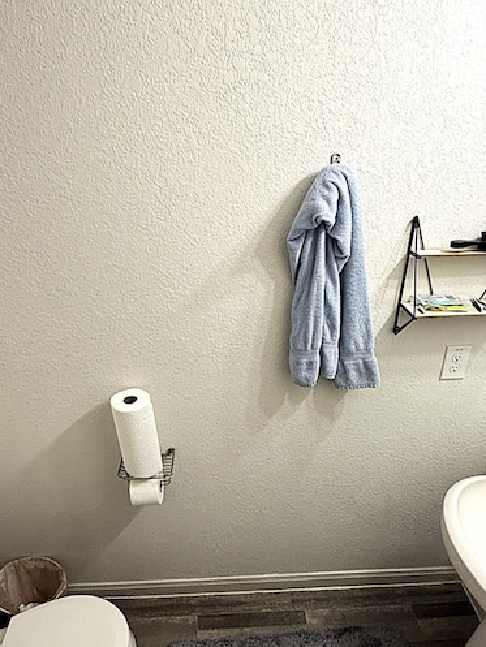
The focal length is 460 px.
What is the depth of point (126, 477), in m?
1.524
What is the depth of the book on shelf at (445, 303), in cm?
132.7
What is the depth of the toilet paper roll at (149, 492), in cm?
144.3
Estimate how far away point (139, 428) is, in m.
1.368
